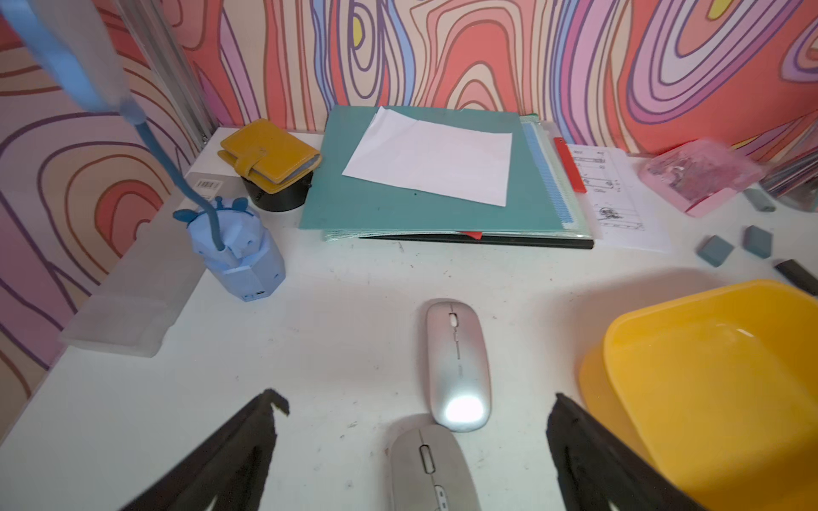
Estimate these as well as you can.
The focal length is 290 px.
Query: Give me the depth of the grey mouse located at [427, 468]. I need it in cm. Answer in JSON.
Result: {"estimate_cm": 20.7}
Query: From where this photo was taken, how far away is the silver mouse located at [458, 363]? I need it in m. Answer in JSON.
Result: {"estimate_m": 0.257}
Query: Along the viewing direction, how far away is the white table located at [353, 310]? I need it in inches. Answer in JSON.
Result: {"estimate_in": 12.0}
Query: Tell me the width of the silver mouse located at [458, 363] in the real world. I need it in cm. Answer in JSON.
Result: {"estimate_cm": 5.6}
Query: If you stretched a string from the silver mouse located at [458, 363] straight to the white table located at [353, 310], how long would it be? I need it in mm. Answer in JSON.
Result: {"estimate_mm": 120}
